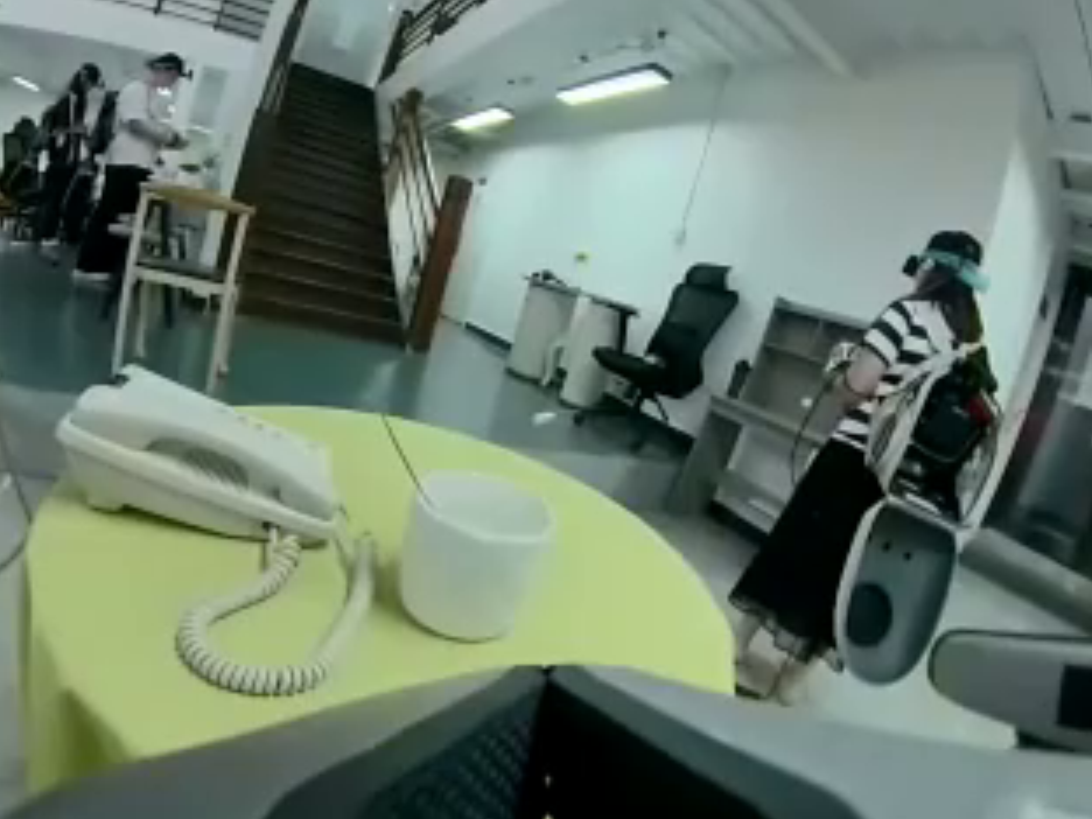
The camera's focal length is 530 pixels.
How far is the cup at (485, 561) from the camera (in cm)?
33.1
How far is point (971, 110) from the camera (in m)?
1.858
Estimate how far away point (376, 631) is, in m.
0.309
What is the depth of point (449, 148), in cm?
501.3
